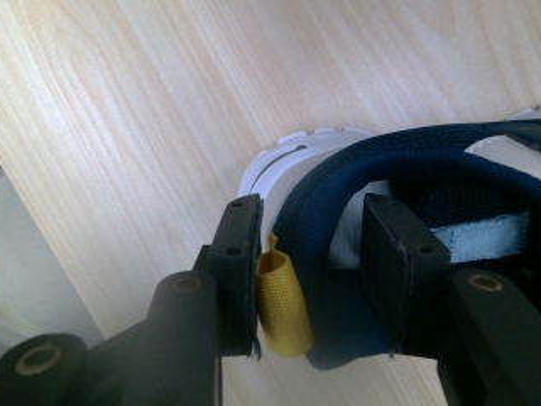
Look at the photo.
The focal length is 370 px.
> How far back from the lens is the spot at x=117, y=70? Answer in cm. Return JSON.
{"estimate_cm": 19.4}
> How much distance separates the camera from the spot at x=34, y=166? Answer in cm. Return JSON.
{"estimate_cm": 20.8}
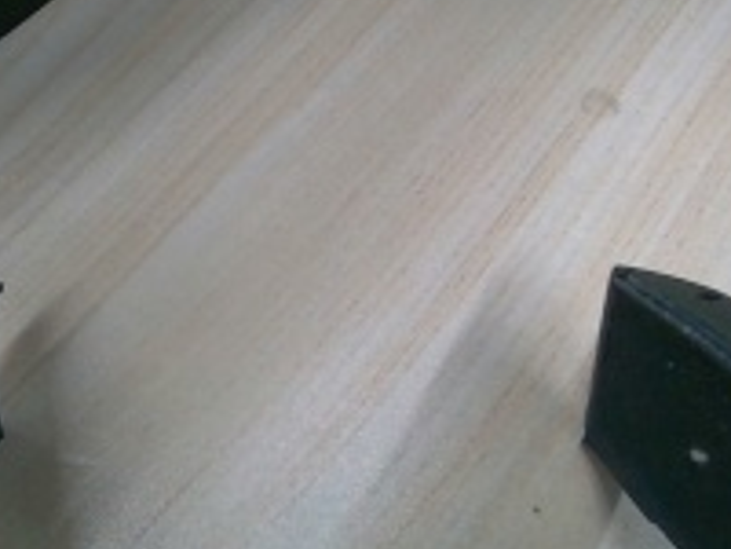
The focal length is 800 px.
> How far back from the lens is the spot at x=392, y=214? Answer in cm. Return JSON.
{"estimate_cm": 12.2}
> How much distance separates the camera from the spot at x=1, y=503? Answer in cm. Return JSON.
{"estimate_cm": 9.1}
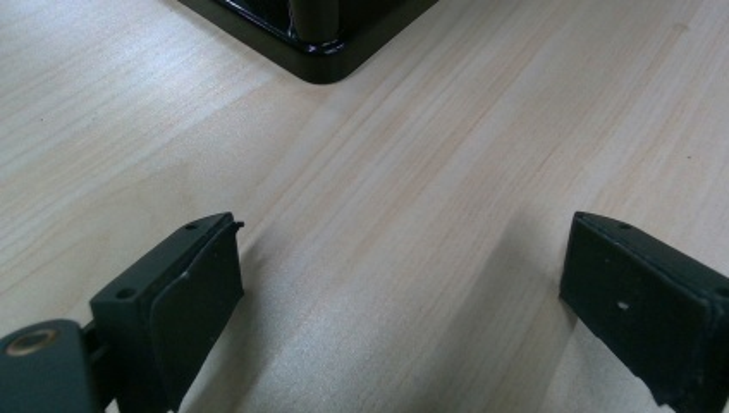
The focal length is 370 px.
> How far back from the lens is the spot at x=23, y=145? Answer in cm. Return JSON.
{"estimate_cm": 12.1}
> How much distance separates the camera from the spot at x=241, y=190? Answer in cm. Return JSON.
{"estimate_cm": 11.4}
